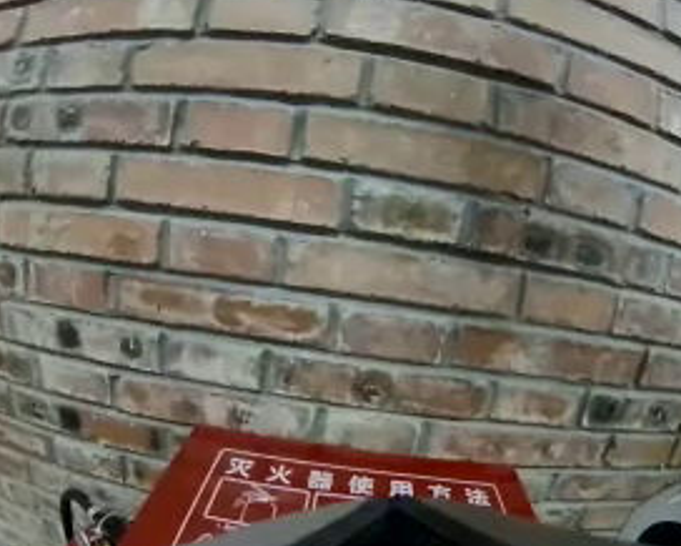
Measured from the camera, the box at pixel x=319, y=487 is 31.4 centimeters away.
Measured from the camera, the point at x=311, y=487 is 31.3 centimeters away.
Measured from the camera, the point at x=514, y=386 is 37.1 centimeters away.
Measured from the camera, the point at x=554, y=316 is 35.8 centimeters away.
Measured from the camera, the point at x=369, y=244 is 36.1 centimeters away.
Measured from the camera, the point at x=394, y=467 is 35.0 centimeters away.
